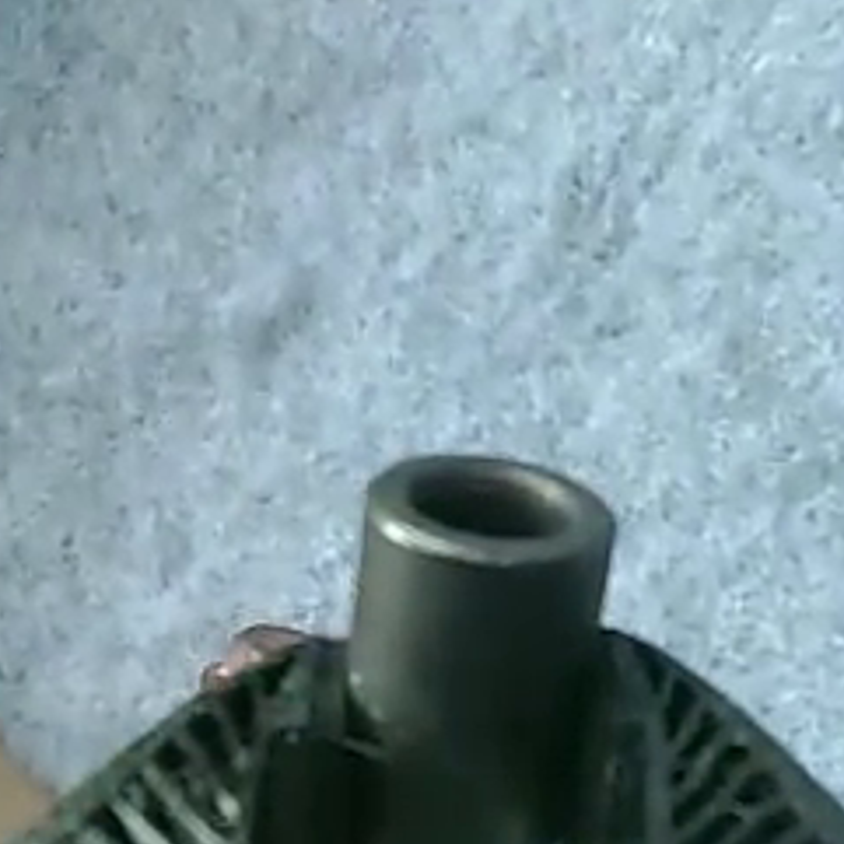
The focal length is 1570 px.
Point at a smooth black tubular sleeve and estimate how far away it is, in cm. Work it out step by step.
Location: (474, 653)
Opposite edges: (353, 705), (587, 726)
Span in the image = √((587 - 353)² + (726 - 705)²) = 235 px
Real span ≈ 1.7 cm
Depth = focal length × real span / span in the image = 1570 × 1.7 / 235 = 11.4 cm
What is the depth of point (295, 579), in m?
0.234
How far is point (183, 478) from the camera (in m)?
0.247
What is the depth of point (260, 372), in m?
0.242
